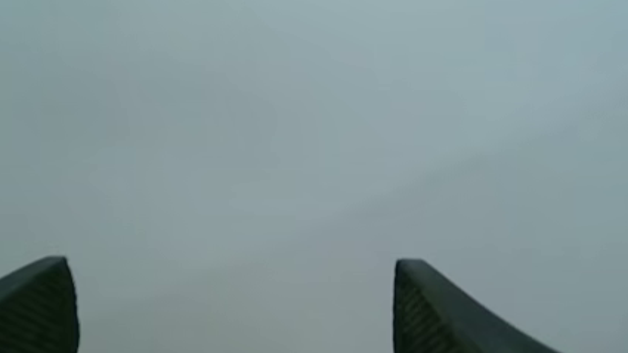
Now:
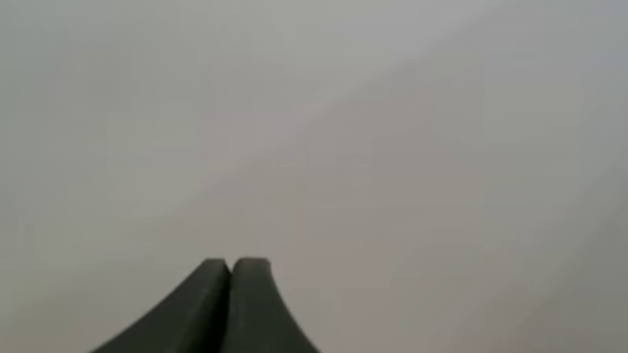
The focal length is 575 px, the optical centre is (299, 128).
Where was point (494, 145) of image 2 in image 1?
[536, 262]
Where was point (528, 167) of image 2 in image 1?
[569, 290]
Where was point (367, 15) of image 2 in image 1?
[422, 106]
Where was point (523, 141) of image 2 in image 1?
[569, 262]
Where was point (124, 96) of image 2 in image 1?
[143, 155]
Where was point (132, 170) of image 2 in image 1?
[137, 235]
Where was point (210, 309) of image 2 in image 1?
on the gripper
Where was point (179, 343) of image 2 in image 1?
on the gripper
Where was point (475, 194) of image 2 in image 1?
[507, 311]
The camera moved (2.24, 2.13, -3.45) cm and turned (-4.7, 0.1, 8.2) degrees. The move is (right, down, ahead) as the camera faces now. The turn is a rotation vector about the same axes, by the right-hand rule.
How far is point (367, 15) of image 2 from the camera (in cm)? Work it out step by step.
Same point in image 1: (422, 106)
Lens distortion: small
Corrected for the turn = (422, 106) rotated by (4.7, -0.1, -8.2) degrees = (414, 41)
Disparity in x = 414 - 367 = 47 px
Pixels from centre = 414 - 299 = 115 px
Depth = (focal length * move right - pixels from centre * move ahead) / disparity = (575 * 2.24 - 115 * (-3.45)) / 47 = (1288 - (-396.75)) / 47 = 1684.75 / 47 = 35.8 cm
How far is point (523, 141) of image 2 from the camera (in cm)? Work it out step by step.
Same point in image 1: (569, 262)
Lens distortion: small
Corrected for the turn = (569, 262) rotated by (4.7, -0.1, -8.2) degrees = (577, 174)
Disparity in x = 577 - 523 = 54 px
Pixels from centre = 577 - 299 = 278 px
Depth = (focal length * move right - pixels from centre * move ahead) / disparity = (575 * 2.24 - 278 * (-3.45)) / 54 = (1288 - (-959.1)) / 54 = 2247.1 / 54 = 41.6 cm
